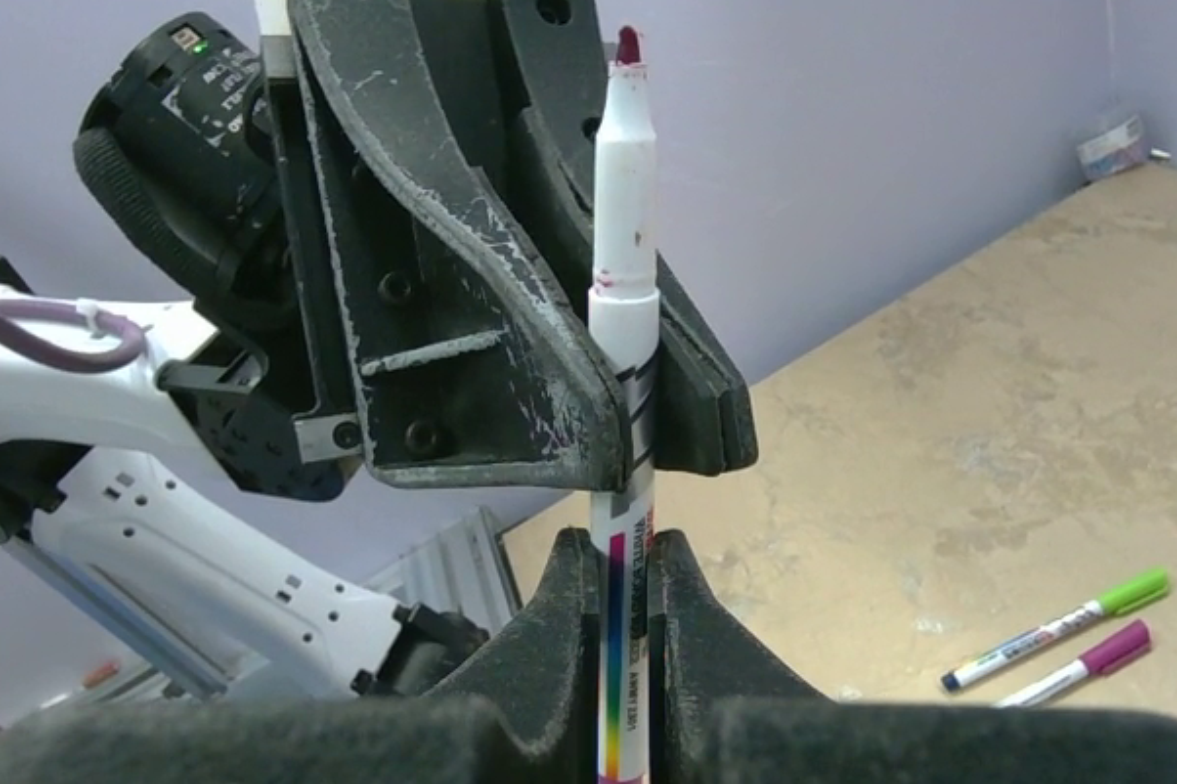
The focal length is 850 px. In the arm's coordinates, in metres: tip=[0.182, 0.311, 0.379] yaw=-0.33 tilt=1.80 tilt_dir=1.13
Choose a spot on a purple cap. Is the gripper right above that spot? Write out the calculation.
Purple cap: at (1123, 648)
Spot straight below the gripper: (626, 544)
Error right in the picture ≈ 0.142 m
Error up in the picture ≈ 0.197 m (measured parallel to the ground, though from here the point appears below the landing spot)
Picture right, in the arm's axes = (cos(yaw), sin(yaw)) = (cos(-0.33), sin(-0.33)) = (0.946, -0.324)
Picture up, in the arm's axes = (-sin(yaw), cos(yaw)) = (0.324, 0.946)
Move = error right * picture right + error up * picture up = 0.142 * (0.946, -0.324) + 0.197 * (0.324, 0.946) = (0.198, 0.140) m
Target = tip + move = (0.182, 0.311) + (0.198, 0.140) = (0.380, 0.451) m
Distance to move = sqrt(0.198^2 + 0.140^2) = 0.242 m
Lined up (within 0.02 m)? 0.242 >= 0.02, so no
